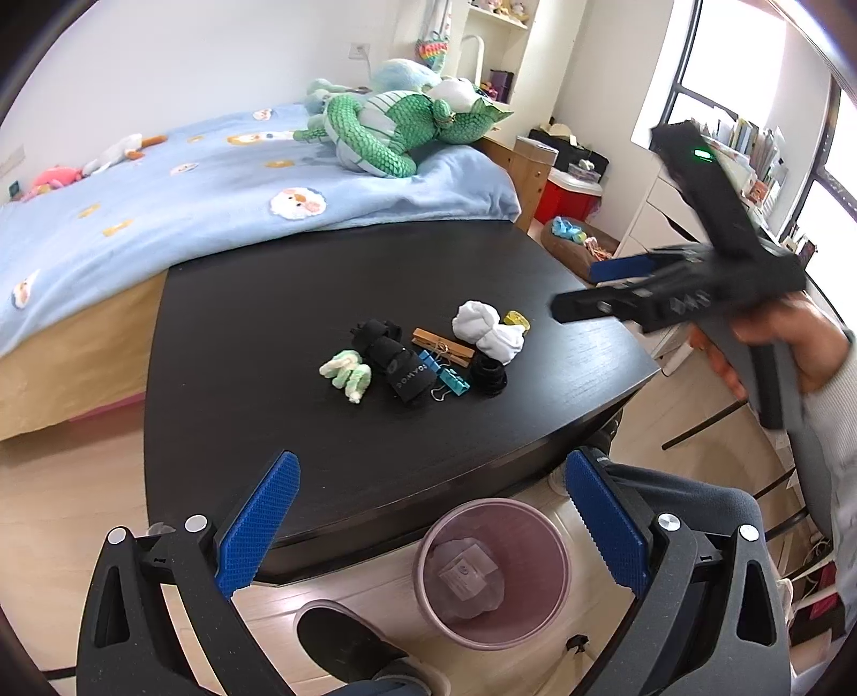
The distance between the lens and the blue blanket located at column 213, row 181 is 48.4 cm.
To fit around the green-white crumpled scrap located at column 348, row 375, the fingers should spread 3.9 cm.
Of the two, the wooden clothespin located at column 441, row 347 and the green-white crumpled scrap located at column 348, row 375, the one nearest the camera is the green-white crumpled scrap.
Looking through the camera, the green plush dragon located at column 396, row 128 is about 47.8 cm away.
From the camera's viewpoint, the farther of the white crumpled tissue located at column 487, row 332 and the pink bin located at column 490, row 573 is the pink bin.
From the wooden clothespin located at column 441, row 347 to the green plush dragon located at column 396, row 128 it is 44.2 cm.
